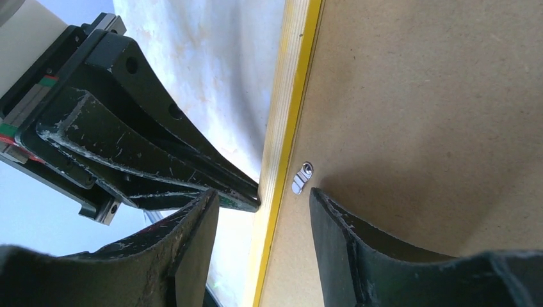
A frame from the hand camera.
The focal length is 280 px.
**So how far away from us is the spot at (376, 13) in this picture (inches)?**
3.8 inches

**Measure how far the spot at (165, 226) and the spot at (182, 281) are from each other. In inches, please.**
0.7 inches

**Is the spot at (165, 226) further away from the camera than the spot at (140, 16)? (Y/N)**
N

